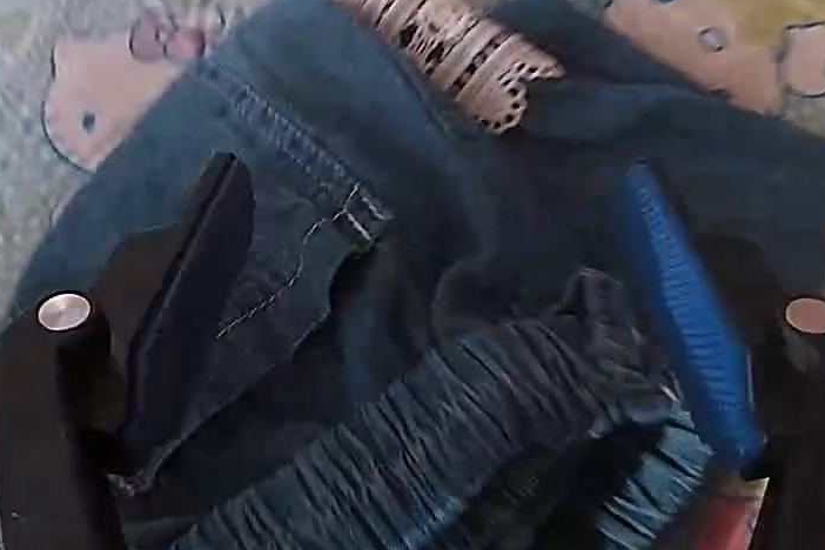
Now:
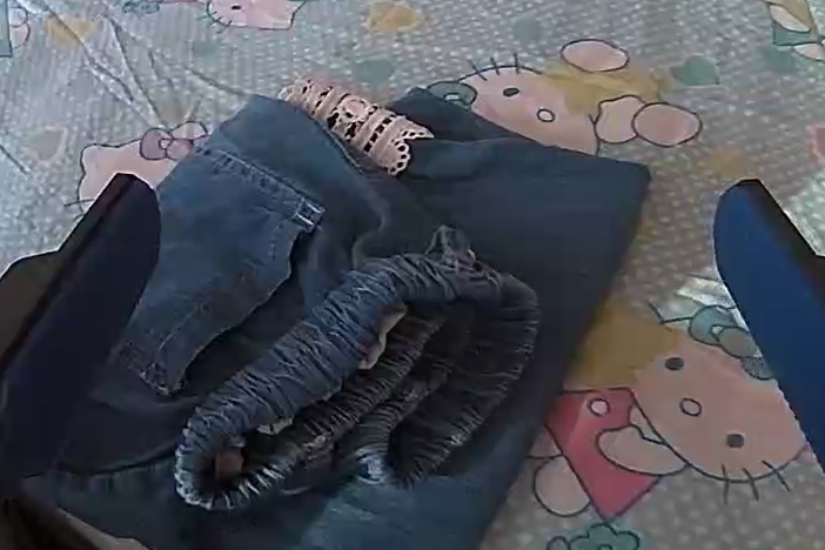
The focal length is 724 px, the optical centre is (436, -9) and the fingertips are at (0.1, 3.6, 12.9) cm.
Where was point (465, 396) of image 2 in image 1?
[591, 539]
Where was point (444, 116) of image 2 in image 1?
[568, 32]
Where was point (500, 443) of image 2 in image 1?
out of view
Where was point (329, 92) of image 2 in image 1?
out of view
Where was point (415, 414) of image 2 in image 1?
out of view
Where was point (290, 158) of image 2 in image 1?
[339, 101]
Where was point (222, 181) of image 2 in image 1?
[231, 131]
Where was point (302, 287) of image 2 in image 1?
[345, 345]
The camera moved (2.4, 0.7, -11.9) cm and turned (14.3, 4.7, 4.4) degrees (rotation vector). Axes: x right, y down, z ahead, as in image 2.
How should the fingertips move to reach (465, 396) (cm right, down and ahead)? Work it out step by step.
In image 1: (591, 539)
Lens distortion: too large to triangulate
Depth by eye: about 20.5 cm
Right of the camera: about 0.9 cm
Down from the camera: about 13.0 cm
Offset = (right, down, depth) - fingertips = (0.9, 13.0, 20.5) - (0.1, 3.6, 12.9) = (0.8, 9.4, 7.6) cm
Between the fingers? no
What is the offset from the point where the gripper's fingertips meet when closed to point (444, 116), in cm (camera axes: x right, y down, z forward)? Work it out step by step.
In image 1: (568, 32)
Lens distortion: small
Without the rotation = (568, 32) rotated by (-14.3, -4.7, -4.4) degrees = (522, 210)
Parallax in y = 210 - 116 = 94 px
Pixels from centre = 210 - (-9) = 219 px
Depth = (focal length * move down - pixels from centre * move ahead) / parallax = (724 * 0.7 - 219 * (-11.9)) / 94 = (506.8 - (-2606.1)) / 94 = 3112.9 / 94 = 33.1 cm
Right of the camera = (x - centre x) * depth / focal length = (444 - 436) * 33.1 / 724 = 0.4 cm
Down from the camera = (y - centre y) * depth / focal length = (116 - (-9)) * 33.1 / 724 = 5.7 cm
Offset = (right, down, depth) - fingertips = (0.4, 5.7, 33.1) - (0.1, 3.6, 12.9) = (0.3, 2.1, 20.2) cm
Between the fingers? no
